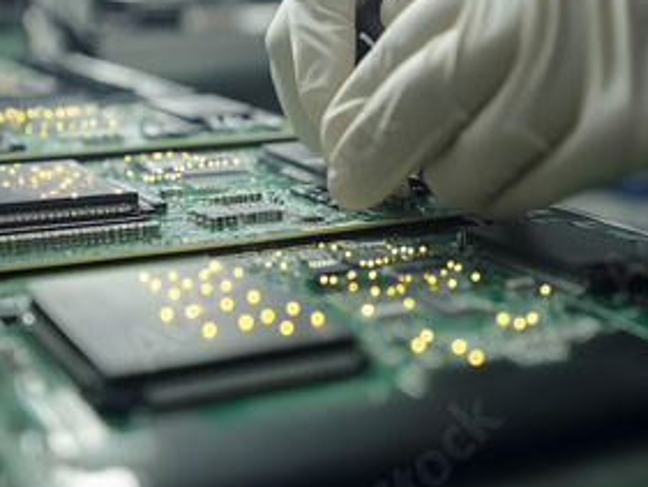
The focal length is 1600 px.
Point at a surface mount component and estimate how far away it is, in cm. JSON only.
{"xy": [183, 335], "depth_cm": 43.4}
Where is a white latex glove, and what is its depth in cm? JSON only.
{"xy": [600, 70], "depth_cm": 48.1}
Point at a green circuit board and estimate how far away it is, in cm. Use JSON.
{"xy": [169, 227], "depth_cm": 56.7}
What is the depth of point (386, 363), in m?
0.44
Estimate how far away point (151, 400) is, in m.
0.41
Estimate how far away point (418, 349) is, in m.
0.45
